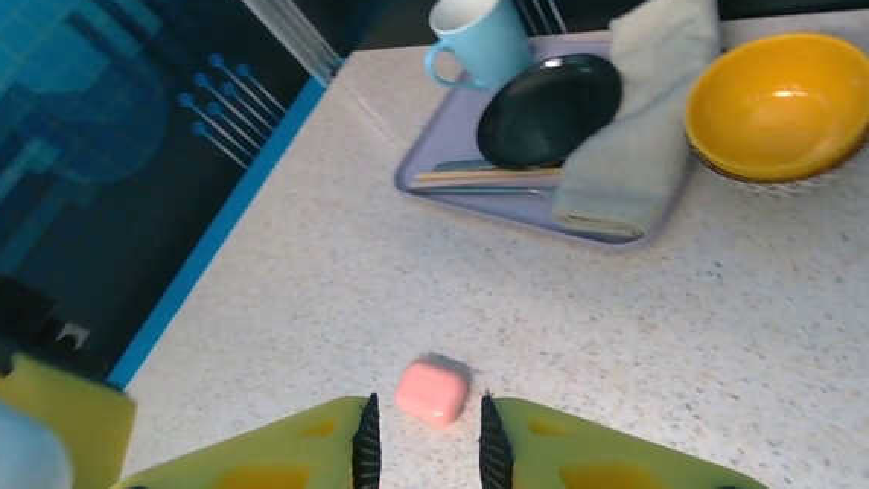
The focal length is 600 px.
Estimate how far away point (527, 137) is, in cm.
58.3
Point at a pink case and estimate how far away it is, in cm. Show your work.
Location: (434, 392)
Endpoints: (402, 380), (461, 405)
Span in pixels = √((461 − 402)² + (405 − 380)²) = 64 px
Physical span ≈ 5.4 cm
Depth = focal length × physical span / span in pixels = 600 × 5.4 / 64 = 50.6 cm
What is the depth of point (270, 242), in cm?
74.4
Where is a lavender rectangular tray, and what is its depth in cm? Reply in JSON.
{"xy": [446, 140], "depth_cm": 66.2}
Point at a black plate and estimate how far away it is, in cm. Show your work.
Location: (565, 98)
Endpoints: (489, 161), (608, 61)
Span in pixels = √((608 − 489)² + (161 − 61)²) = 155 px
Physical span ≈ 14.8 cm
Depth = focal length × physical span / span in pixels = 600 × 14.8 / 155 = 57.3 cm
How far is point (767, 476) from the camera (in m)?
0.339
